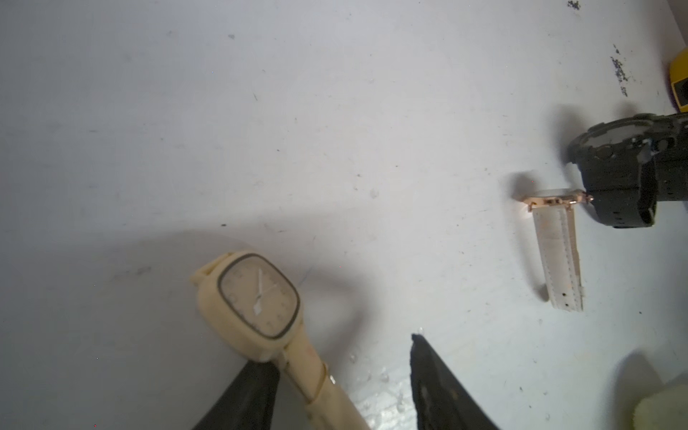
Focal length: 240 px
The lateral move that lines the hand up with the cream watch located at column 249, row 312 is 2.9 cm left.
